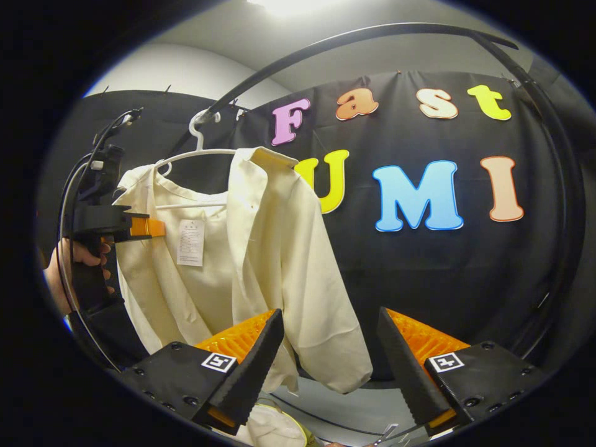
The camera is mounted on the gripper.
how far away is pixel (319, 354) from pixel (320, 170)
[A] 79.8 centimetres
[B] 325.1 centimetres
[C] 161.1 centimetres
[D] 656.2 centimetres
A
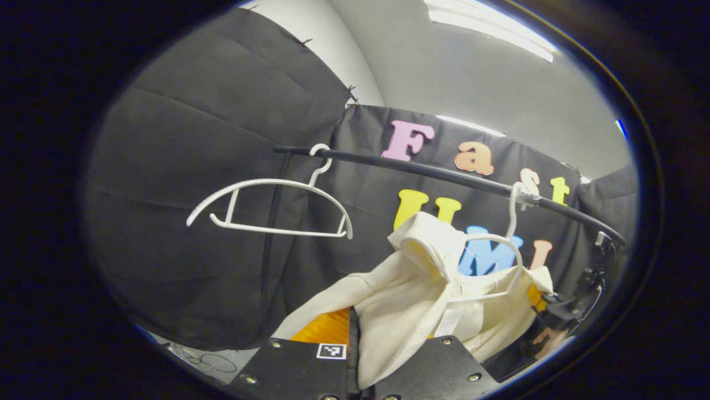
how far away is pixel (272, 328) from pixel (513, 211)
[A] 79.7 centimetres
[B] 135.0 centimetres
B
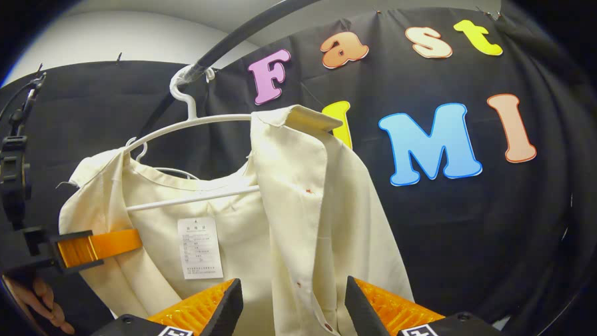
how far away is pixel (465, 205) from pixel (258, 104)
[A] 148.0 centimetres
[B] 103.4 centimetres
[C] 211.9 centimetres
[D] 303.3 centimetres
B
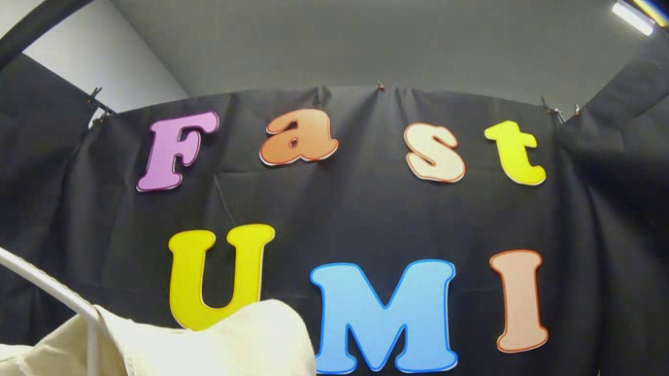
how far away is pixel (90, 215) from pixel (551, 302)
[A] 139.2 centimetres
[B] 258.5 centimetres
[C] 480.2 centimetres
A
